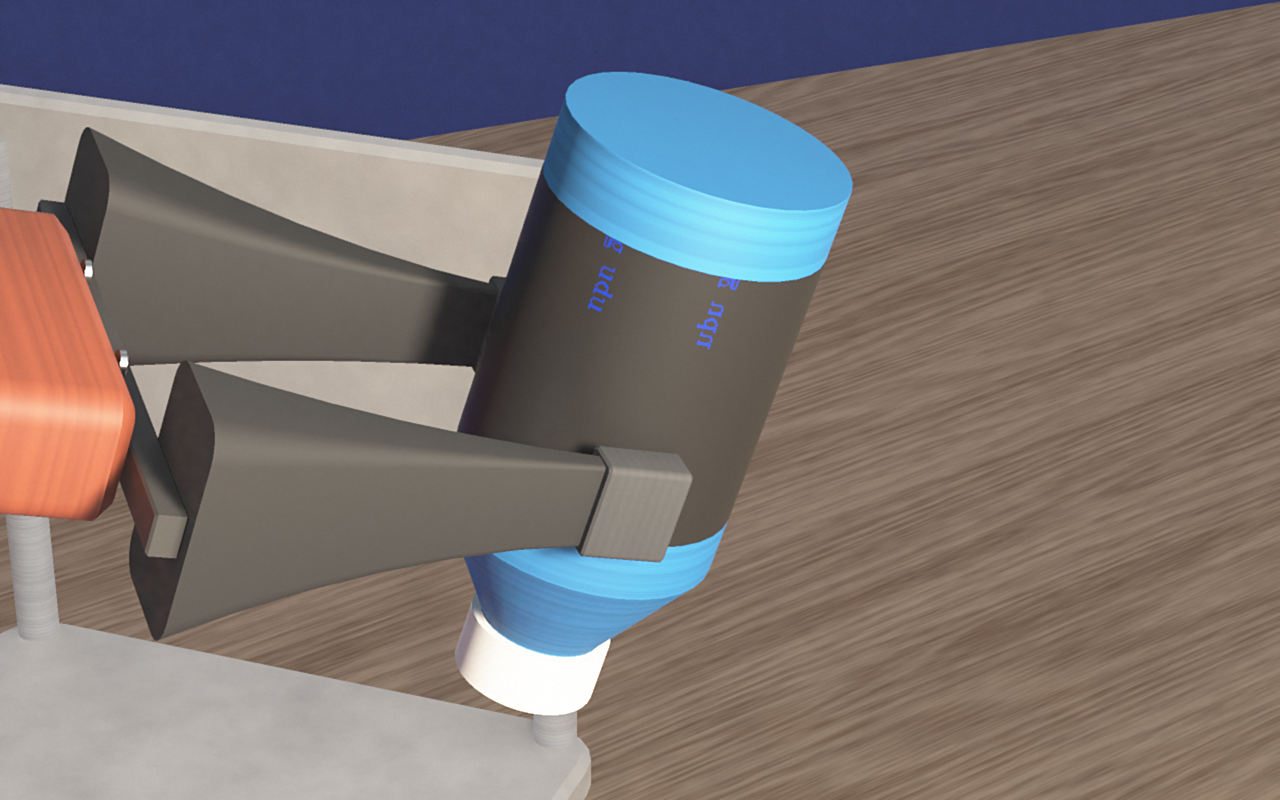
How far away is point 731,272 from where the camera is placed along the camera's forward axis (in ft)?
1.74

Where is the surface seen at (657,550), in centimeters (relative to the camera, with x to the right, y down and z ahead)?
(0.3, 2.9, 54.5)

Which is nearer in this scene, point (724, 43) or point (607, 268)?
point (607, 268)

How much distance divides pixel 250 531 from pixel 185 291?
0.09 m

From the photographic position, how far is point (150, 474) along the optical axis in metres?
0.49

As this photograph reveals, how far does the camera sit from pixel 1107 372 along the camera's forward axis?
3391mm

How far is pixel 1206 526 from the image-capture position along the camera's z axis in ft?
10.01

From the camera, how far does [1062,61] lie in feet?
14.36

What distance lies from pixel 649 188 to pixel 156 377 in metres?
1.34

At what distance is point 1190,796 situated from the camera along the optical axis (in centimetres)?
259.5

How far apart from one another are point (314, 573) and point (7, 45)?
3.38 m

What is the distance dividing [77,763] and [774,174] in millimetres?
1353

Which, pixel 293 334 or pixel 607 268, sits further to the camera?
pixel 293 334

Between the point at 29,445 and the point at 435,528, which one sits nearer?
the point at 29,445

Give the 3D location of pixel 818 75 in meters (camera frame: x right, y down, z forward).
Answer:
(0.269, -0.490, 4.317)

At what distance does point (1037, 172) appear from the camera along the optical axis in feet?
13.01

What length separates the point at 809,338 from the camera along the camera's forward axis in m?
3.47

